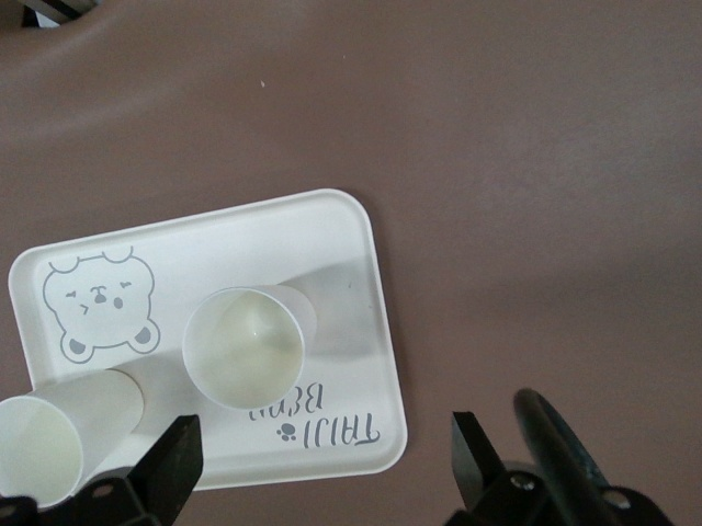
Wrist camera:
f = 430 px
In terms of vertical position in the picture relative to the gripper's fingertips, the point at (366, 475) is further down.
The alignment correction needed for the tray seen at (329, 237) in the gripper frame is 0.6 cm left and 6.2 cm up.
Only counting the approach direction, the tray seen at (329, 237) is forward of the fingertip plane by 17.0 cm.
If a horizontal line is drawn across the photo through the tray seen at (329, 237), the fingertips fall below it.
